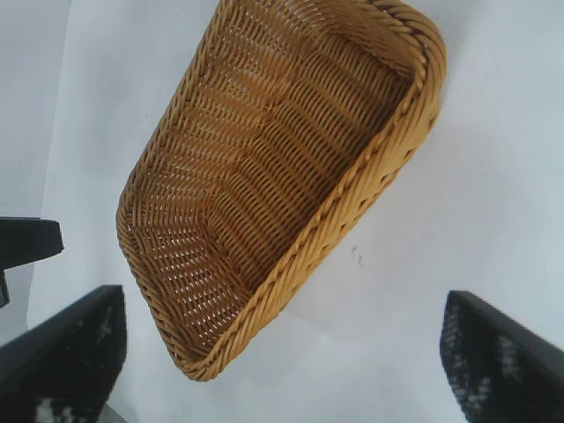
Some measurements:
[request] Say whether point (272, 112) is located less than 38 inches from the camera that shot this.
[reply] Yes.
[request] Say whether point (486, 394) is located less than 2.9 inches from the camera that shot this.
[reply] No.
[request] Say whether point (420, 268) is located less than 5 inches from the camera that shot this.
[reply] No.
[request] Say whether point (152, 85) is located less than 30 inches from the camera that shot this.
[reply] Yes.
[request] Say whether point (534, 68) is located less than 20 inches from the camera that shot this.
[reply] Yes.
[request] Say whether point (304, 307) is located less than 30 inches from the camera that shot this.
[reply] Yes.
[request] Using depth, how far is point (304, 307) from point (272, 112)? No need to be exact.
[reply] 7 inches.
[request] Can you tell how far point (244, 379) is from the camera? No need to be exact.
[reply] 16 inches.
